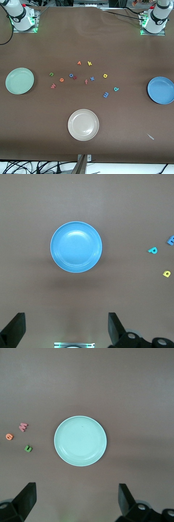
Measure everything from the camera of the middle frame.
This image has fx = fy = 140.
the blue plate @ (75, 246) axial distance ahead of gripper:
40.0 cm
